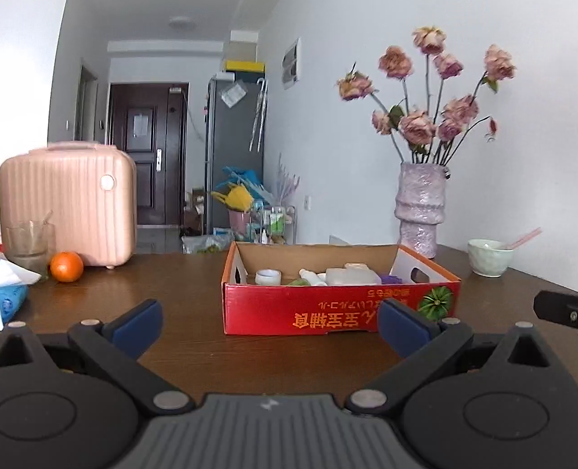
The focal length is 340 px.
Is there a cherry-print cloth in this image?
No.

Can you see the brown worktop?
Yes.

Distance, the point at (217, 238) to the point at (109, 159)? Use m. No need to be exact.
Approx. 2.5 metres.

